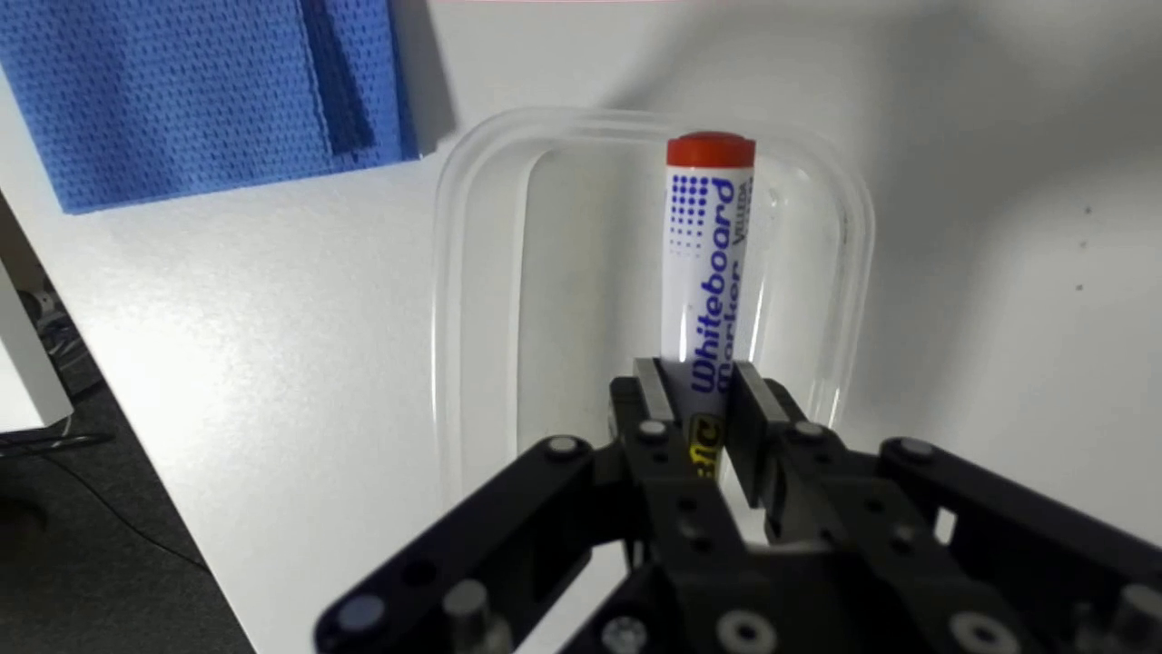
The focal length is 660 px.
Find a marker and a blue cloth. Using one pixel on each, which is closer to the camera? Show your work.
Marker: pixel (708, 155), depth ≈ 14.0 cm
Blue cloth: pixel (192, 96), depth ≈ 21.7 cm
Depths: 14.0 < 21.7
Answer: marker
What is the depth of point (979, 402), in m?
0.240
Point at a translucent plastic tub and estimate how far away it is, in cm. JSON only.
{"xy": [550, 198], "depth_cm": 22.7}
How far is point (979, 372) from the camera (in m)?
0.236
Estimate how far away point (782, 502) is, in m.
0.130
